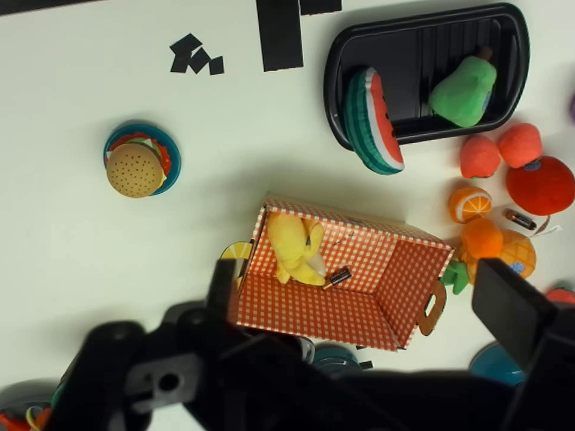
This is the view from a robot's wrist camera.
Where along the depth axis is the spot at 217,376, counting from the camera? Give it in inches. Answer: 3.8in.
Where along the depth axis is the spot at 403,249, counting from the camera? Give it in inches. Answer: 26.0in.
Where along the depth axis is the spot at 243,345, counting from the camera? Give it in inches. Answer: 3.8in.
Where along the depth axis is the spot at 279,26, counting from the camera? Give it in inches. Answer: 20.8in.
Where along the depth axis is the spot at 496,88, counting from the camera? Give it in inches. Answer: 22.6in.
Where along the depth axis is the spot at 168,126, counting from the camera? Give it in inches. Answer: 22.1in.
